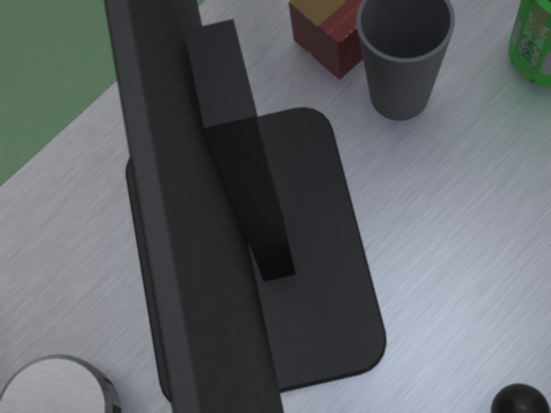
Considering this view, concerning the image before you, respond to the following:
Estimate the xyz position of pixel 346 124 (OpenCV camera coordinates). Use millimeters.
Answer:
(57, -66, 727)

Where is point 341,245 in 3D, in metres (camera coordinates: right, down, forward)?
(0.050, 0.029, 0.682)

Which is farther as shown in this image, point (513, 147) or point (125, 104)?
point (513, 147)

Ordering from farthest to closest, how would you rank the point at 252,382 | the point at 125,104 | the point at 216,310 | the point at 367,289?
the point at 367,289 → the point at 252,382 → the point at 216,310 → the point at 125,104

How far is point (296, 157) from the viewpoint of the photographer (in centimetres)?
71.1

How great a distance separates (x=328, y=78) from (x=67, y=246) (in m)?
0.252

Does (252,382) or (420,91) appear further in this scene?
(420,91)

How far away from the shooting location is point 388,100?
68.9 cm

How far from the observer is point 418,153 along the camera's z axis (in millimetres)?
713

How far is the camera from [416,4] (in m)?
0.658

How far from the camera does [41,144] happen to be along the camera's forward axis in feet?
5.307

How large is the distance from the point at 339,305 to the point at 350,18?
220mm

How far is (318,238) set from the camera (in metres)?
0.686

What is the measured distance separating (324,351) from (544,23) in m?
0.283

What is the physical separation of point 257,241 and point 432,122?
0.692 feet

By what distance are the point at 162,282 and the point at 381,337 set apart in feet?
1.445

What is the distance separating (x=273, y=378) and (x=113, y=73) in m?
1.206

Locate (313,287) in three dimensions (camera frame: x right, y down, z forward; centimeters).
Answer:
(2.9, 6.0, 67.2)

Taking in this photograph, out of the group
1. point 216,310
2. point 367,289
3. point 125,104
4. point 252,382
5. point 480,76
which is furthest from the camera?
point 480,76

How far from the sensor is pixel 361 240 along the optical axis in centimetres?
68.3

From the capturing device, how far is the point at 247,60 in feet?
2.482

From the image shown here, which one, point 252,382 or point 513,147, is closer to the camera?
point 252,382

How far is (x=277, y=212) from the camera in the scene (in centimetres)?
54.9
